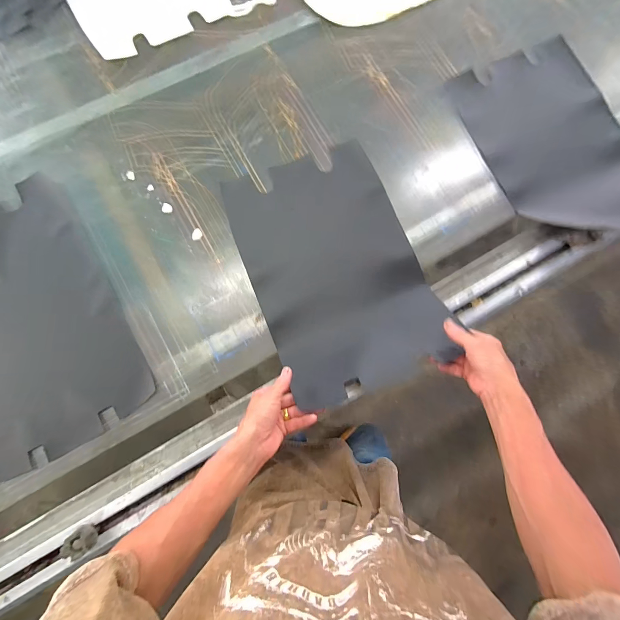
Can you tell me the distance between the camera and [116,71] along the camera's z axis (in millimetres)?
587

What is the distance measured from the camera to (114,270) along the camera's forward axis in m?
0.538

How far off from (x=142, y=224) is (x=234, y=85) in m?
0.348

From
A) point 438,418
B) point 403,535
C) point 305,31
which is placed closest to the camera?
point 403,535

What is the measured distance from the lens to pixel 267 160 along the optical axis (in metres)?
0.584

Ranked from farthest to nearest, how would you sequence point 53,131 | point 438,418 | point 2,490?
point 438,418, point 53,131, point 2,490

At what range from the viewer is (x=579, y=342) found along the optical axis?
1244 mm

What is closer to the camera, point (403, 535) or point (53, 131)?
point (403, 535)

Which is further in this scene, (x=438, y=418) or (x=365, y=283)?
(x=438, y=418)

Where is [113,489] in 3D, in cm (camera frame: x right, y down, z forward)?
(-33.0, 30.2, 48.9)

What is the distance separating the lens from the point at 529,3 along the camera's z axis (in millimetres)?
667

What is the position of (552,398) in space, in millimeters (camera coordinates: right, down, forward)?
(1021, 375, 1229)

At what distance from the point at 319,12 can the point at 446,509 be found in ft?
5.209

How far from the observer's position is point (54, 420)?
51.1cm

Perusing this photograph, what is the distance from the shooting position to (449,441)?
113.0 centimetres

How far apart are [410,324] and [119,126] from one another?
67.0 centimetres

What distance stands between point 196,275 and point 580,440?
1609mm

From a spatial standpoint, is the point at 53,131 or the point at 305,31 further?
the point at 305,31

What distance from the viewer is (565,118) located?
2.003 ft

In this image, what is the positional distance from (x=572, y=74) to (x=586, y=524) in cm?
83.4

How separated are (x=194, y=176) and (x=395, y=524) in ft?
2.162

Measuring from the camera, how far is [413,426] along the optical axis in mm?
1188

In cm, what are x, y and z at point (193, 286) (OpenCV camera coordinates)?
(-21.8, -4.4, 54.5)
